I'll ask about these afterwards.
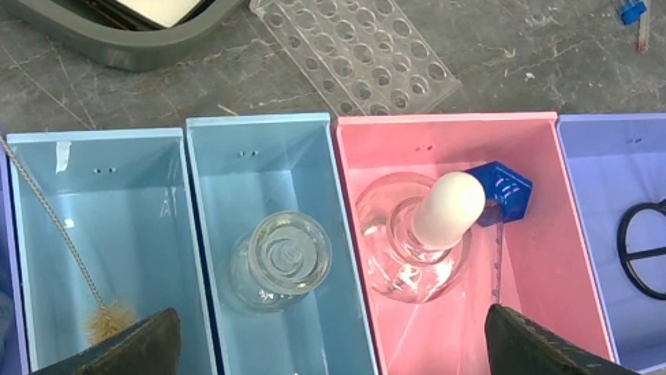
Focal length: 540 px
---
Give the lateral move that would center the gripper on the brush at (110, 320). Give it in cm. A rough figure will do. Probably 12 centimetres to the left.
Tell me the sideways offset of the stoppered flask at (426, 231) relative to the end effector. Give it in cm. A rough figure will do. I'd say 5 centimetres to the right.
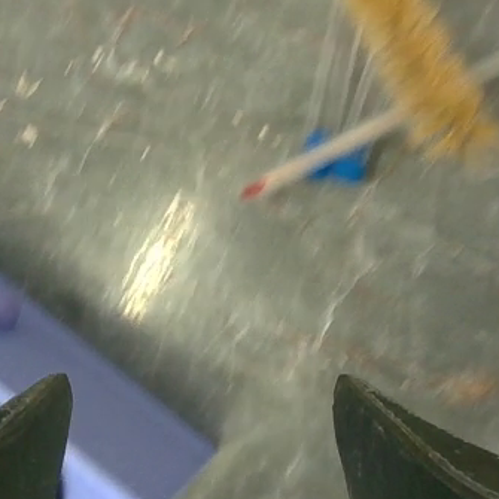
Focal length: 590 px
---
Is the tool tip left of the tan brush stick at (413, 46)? yes
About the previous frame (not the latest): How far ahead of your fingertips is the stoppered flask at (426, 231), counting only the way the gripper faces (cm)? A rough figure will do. Roughly 10 centimetres ahead of the tips.
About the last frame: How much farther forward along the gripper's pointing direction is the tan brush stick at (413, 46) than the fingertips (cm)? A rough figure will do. About 11 centimetres, forward only.
